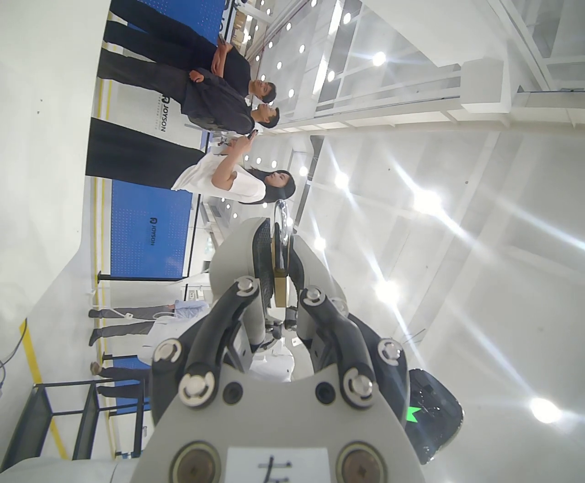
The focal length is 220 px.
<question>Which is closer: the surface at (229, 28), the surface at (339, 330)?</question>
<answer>surface at (339, 330)</answer>
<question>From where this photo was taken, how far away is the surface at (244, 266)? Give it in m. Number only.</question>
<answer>0.10</answer>
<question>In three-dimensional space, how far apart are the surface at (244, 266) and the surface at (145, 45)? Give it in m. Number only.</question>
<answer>2.32</answer>
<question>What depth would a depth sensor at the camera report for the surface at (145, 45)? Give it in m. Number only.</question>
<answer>1.54</answer>
